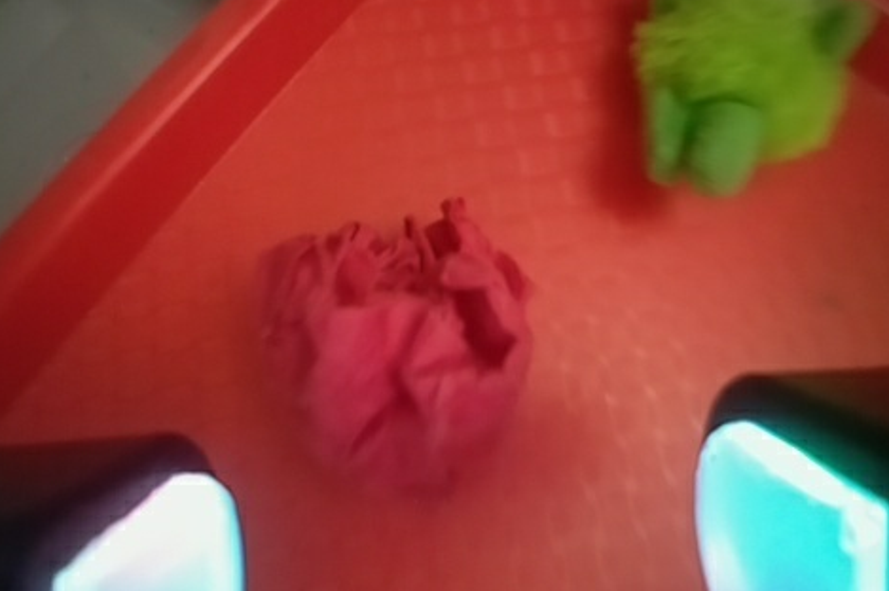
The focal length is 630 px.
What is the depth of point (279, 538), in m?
0.114
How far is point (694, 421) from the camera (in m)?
0.126
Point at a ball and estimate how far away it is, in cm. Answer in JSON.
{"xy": [400, 355], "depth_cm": 8.7}
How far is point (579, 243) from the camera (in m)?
0.134
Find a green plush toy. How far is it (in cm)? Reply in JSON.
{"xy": [745, 53], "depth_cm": 11.8}
